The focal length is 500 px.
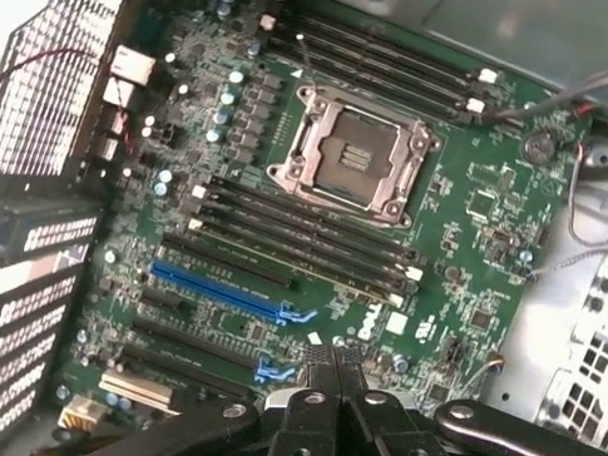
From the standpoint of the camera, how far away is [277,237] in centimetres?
33.1

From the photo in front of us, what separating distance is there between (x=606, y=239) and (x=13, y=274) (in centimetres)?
37.7

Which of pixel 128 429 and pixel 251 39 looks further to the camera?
pixel 128 429

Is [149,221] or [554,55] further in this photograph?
[149,221]

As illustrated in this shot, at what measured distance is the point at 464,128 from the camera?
33.1 cm

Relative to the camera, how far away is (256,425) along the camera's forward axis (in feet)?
0.322

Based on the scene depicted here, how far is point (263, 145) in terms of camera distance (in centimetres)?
32.9

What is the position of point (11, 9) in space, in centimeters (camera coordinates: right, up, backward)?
(-11.1, 8.3, -18.2)

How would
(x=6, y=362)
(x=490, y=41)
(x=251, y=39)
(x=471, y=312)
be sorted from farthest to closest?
(x=471, y=312) > (x=251, y=39) > (x=490, y=41) > (x=6, y=362)

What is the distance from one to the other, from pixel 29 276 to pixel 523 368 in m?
0.331

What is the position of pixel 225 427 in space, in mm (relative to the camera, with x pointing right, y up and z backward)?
(-15, -38, -95)

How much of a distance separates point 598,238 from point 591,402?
0.373ft

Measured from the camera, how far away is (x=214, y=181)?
0.319 m

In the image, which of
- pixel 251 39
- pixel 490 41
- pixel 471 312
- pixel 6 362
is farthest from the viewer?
pixel 471 312

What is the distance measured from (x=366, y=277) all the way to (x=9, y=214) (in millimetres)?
214

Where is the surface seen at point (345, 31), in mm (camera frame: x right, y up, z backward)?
(27, 130, -322)

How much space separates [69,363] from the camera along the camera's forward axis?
0.339 metres

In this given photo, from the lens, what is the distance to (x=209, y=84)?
1.062ft

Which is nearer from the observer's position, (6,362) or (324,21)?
(6,362)

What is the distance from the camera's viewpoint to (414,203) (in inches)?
13.18

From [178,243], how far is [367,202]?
129 millimetres

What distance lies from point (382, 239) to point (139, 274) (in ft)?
0.541

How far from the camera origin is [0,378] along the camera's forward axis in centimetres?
26.7
